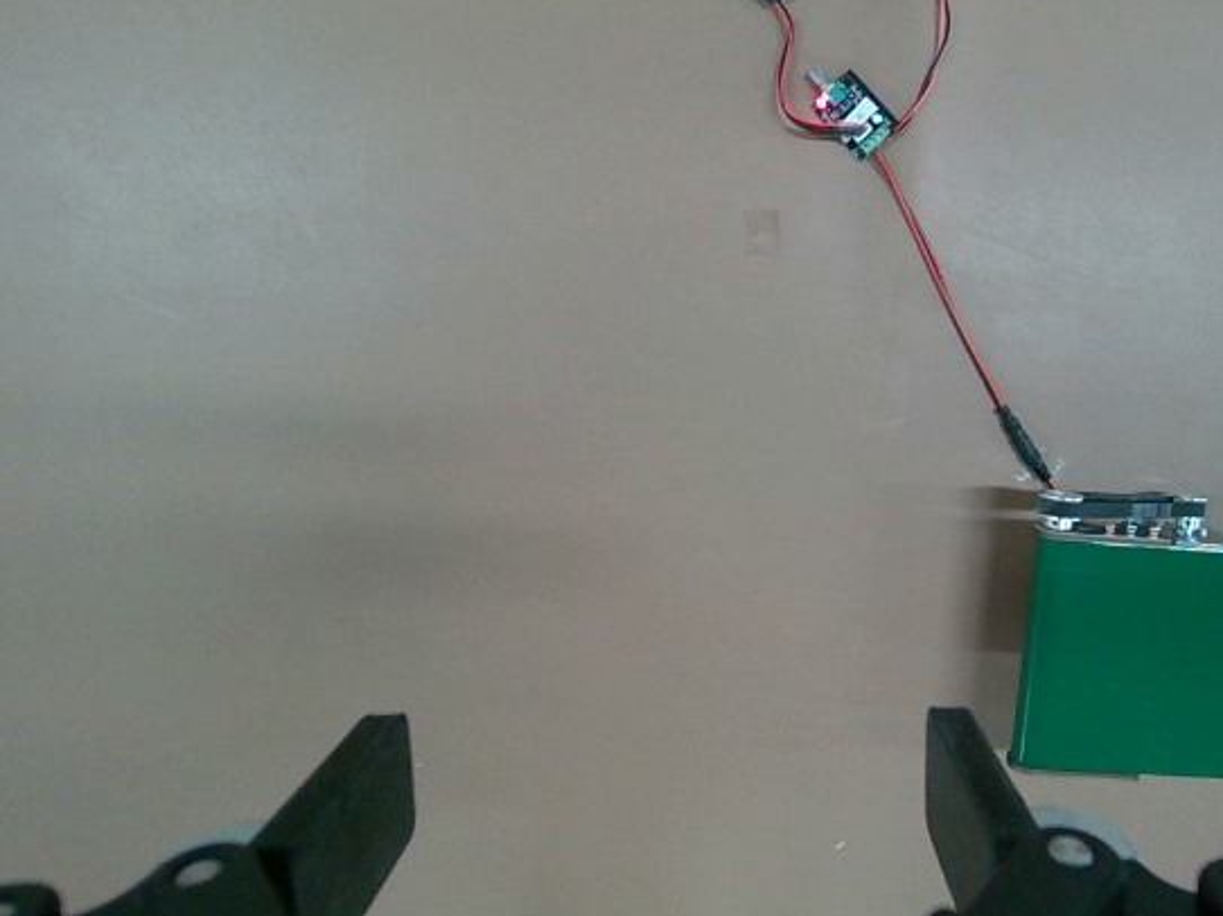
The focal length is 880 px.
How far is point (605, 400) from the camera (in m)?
0.588
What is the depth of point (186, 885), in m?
0.100
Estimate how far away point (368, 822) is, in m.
0.132
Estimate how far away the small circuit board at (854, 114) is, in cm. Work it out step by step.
Physical size: about 6.5 cm
Opposite edges: (813, 70), (880, 143)
Apparent size = sqrt((880 - 813)^2 + (143 - 70)^2) = 99 px
Depth = focal length * physical size / apparent size = 880 * 6.5 / 99 = 57.8 cm
